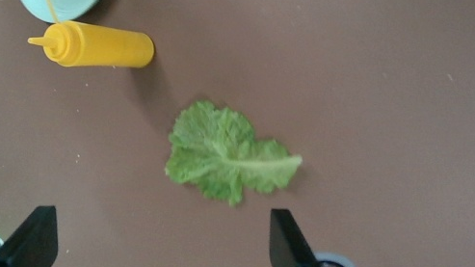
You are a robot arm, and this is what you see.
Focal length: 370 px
Query: Which way does the yellow mustard bottle near (71, 43) slide in the picture if it's pulled toward the lettuce leaf, left or right?
Result: right
Query: If a robot mixed up left and right and fetched what it thought was the left one of the lettuce leaf and the yellow mustard bottle near (71, 43) in this image, which would it bring, the yellow mustard bottle near (71, 43) or the lettuce leaf?
Result: the lettuce leaf
Query: If this photo were turned upside down, which would then appear lower in it: the lettuce leaf or the yellow mustard bottle near (71, 43)?
Result: the yellow mustard bottle
